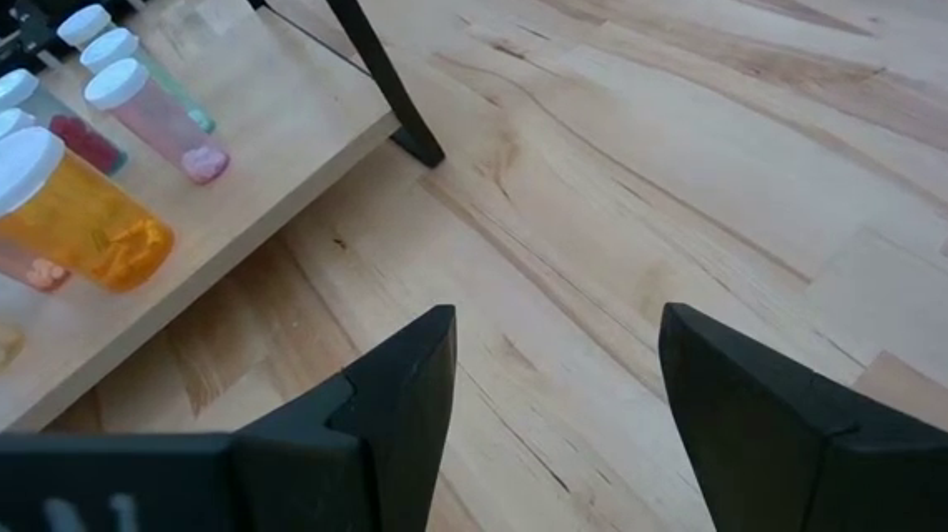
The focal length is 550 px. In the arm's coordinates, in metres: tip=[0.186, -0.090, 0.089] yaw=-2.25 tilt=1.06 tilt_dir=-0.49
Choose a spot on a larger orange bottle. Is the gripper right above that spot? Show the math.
Larger orange bottle: at (64, 206)
Spot straight below the gripper: (633, 463)
Offset right in the image: about -0.195 m
Offset up in the image: about 0.087 m
Image right, in the arm's axes = (cos(yaw), sin(yaw)) = (cos(-2.25), sin(-2.25)) = (-0.628, -0.778)
Image up, in the arm's axes = (-sin(yaw), cos(yaw)) = (0.778, -0.628)
Move = offset right * image right + offset up * image up = -0.195 * (-0.628, -0.778) + 0.087 * (0.778, -0.628) = (0.190, 0.097) m
Target = tip + move = (0.186, -0.090) + (0.190, 0.097) = (0.376, 0.007) m
Length of the move = sqrt(0.190^2 + 0.097^2) = 0.213 m
Lined up (within 0.02 m)? 0.213 >= 0.02, so no
